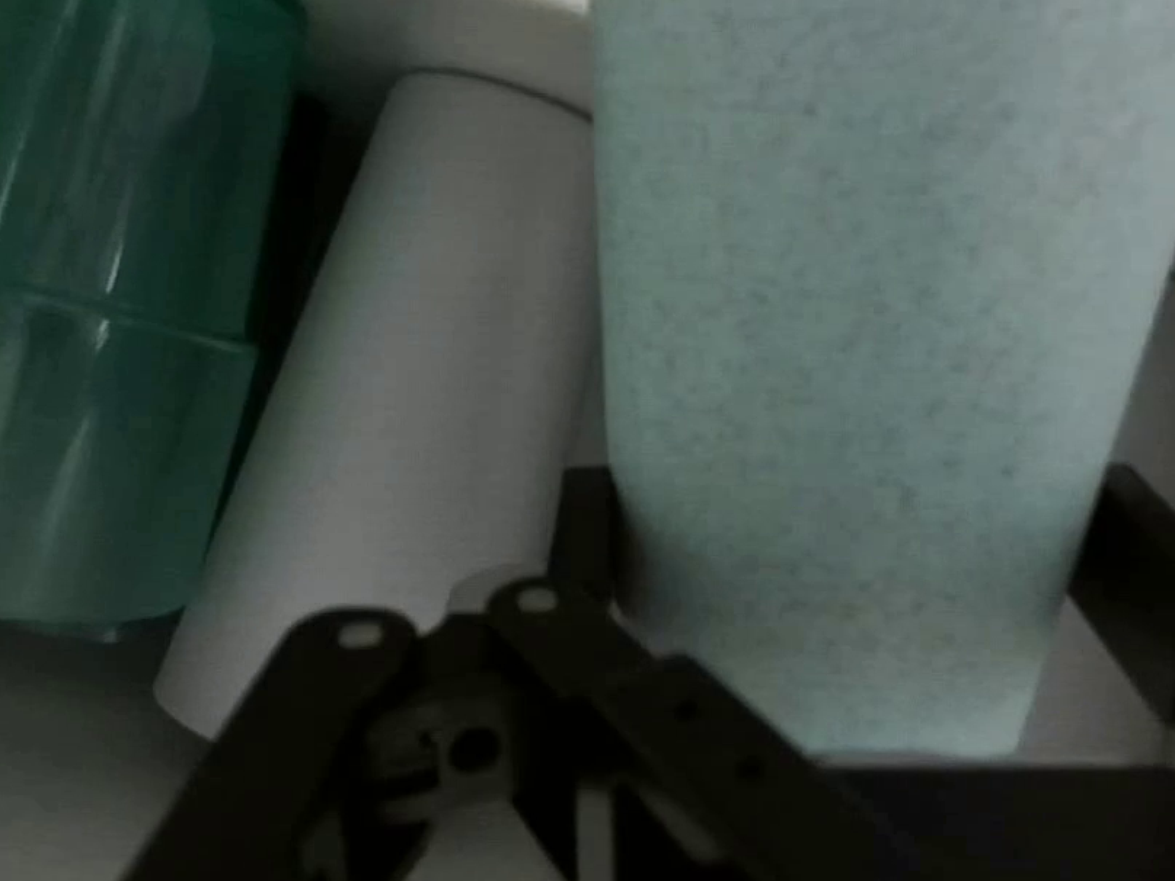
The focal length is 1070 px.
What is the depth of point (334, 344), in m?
0.264
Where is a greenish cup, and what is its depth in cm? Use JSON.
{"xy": [904, 322], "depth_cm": 11.9}
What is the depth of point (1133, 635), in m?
0.142
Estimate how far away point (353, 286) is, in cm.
26.7
